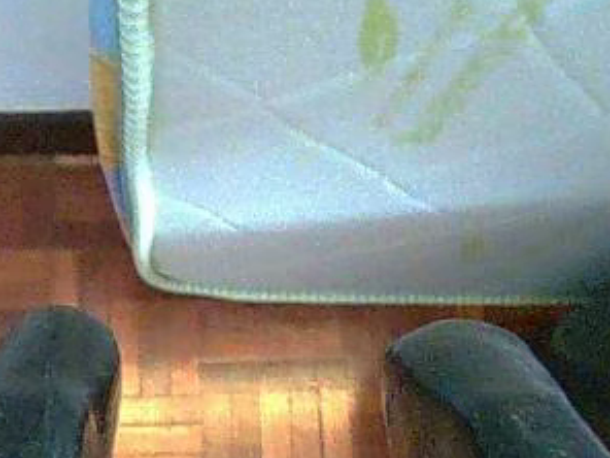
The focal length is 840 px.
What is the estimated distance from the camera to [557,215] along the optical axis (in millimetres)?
505

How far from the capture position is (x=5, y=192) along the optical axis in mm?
722

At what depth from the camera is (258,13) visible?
11.43 inches

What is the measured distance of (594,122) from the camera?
39.6 centimetres

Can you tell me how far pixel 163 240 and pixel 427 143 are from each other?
0.191 meters

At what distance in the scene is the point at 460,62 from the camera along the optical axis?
33.5cm

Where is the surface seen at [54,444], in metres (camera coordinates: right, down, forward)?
(-0.021, 0.018, 0.067)

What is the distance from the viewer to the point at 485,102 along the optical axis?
369mm

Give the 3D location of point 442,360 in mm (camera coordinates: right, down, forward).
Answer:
(15, 14, 93)

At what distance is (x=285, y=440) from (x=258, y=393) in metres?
0.046

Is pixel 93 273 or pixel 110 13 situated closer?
pixel 110 13

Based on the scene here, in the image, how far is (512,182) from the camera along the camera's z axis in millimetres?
451

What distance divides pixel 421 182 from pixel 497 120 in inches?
2.67

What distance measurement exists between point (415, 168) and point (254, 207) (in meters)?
0.091

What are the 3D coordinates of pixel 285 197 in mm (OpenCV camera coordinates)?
(-11, -16, 450)

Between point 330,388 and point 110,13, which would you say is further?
point 330,388

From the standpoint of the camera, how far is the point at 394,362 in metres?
0.106

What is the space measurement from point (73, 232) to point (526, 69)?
1.570 feet

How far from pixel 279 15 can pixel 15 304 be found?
0.488 metres

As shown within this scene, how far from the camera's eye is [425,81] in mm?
347
